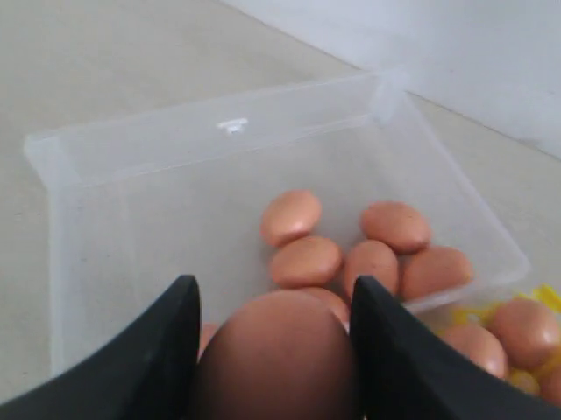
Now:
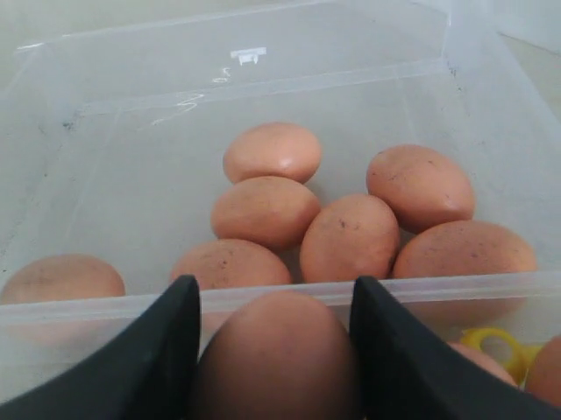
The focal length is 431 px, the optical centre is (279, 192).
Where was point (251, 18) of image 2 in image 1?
[236, 104]
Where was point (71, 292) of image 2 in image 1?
hidden
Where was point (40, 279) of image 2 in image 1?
hidden
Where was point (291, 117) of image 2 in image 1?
[275, 176]
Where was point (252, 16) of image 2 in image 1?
[237, 102]
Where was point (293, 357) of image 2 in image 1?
moved
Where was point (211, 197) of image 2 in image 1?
[247, 256]
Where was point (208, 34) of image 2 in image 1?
[201, 118]
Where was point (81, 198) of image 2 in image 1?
[134, 277]
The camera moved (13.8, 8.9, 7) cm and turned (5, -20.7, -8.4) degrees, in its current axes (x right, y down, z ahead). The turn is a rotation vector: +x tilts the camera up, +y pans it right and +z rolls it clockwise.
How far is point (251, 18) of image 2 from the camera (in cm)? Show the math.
Match in image 1: (236, 104)
Lens distortion: small
Corrected for the turn = (236, 104) rotated by (-5, 20.7, 8.4) degrees = (405, 147)
Disparity in x = 405 - 251 = 154 px
Pixels from centre = 405 - 279 = 126 px
Depth = (focal length × move right - pixels from centre × move ahead) / disparity = (431 × 13.8 - 126 × 7) / 154 = (5947.8 - 882) / 154 = 5065.8 / 154 = 32.9 cm
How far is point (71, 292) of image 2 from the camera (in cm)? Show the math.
Match in image 1: hidden, so can't triangulate
Estimated depth ≈ 20.0 cm
